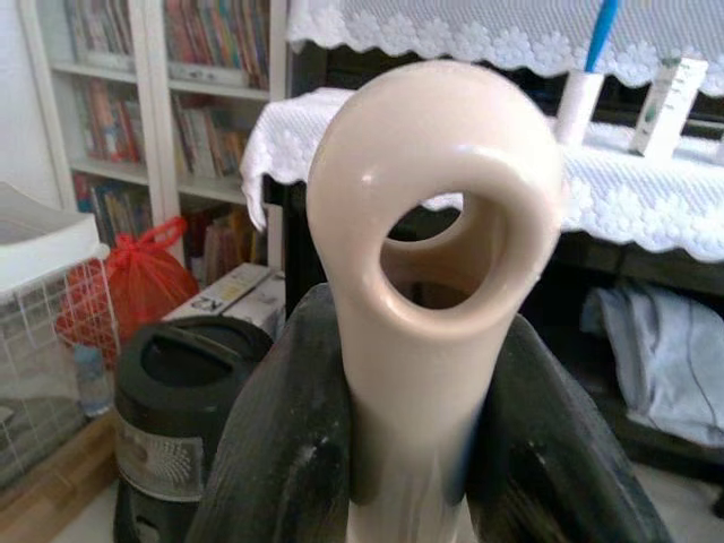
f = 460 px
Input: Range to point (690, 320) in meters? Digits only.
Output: 0.655
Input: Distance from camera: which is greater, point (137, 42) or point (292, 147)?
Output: point (137, 42)
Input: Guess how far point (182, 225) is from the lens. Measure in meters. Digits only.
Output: 1.193
